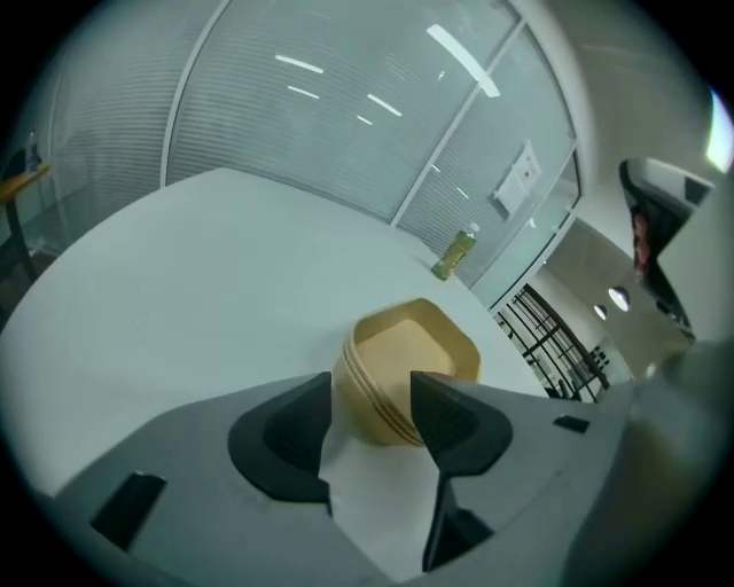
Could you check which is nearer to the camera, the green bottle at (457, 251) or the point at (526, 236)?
The green bottle at (457, 251)

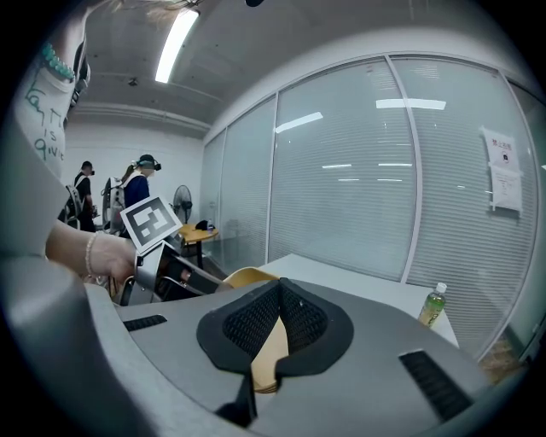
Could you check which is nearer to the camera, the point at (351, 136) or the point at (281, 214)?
The point at (351, 136)

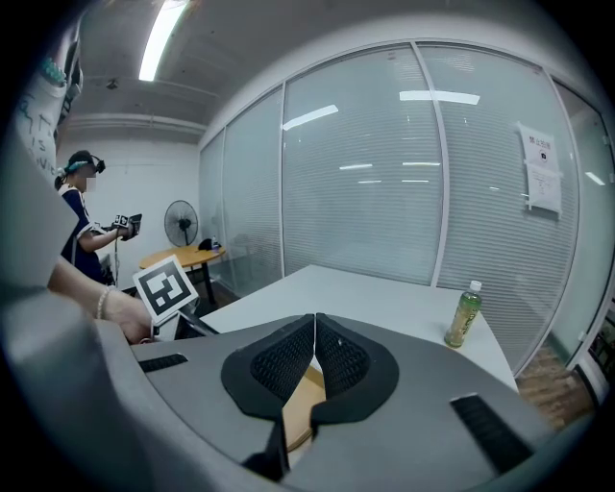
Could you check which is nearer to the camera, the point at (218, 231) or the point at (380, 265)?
The point at (380, 265)

